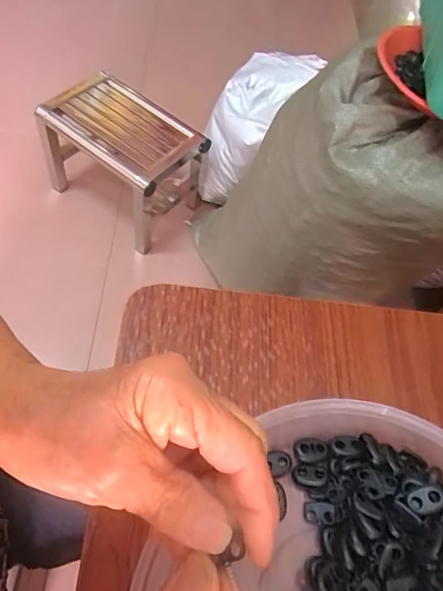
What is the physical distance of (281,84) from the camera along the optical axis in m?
0.87

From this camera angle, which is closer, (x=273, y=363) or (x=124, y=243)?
(x=273, y=363)

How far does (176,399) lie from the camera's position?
0.16m

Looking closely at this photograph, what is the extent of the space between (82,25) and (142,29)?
273 millimetres

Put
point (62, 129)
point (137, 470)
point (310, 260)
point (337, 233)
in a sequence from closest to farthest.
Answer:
point (137, 470)
point (337, 233)
point (310, 260)
point (62, 129)

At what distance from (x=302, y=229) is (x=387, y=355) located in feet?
0.95

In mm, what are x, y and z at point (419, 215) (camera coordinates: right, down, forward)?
(209, -85, 467)

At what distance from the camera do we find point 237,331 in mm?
314

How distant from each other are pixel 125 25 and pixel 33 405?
186.2 cm

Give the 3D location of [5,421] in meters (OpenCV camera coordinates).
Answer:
(-0.082, 0.048, 0.168)

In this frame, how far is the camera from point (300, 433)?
0.27m

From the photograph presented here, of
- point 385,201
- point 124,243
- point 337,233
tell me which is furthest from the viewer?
point 124,243

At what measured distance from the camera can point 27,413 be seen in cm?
16.7

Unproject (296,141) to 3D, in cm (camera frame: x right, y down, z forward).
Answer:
(9.4, -19.1, 54.9)

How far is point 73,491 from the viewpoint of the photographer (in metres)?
0.16

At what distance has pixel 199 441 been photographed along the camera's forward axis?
0.16m

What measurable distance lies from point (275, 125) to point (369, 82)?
5.62 inches

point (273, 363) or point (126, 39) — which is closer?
point (273, 363)

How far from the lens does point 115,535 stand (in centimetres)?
24.6

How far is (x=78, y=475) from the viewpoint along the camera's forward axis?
0.16 m

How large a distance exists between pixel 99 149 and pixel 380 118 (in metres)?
0.54

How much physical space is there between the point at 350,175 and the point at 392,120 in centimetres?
7.3

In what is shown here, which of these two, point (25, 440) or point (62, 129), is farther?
point (62, 129)
